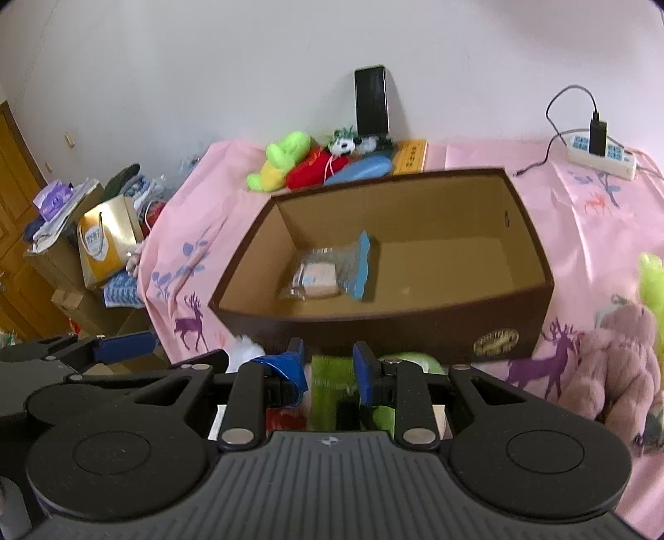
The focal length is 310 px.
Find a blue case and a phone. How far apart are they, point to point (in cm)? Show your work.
Blue case: at (359, 168), depth ≈ 56.8 cm
Phone: at (370, 100), depth ≈ 59.2 cm
Difference across the image ≈ 17.5 cm
Depth difference = 59.2 - 56.8 = 2.4 cm
Straight-line distance = √(difference across the image² + depth difference²) = √(17.5² + 2.4²) = 17.7 cm
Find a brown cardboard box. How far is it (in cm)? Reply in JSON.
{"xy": [374, 332], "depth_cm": 24.4}
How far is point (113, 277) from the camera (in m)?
0.73
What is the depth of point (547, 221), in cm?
37.9
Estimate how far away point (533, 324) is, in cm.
21.8
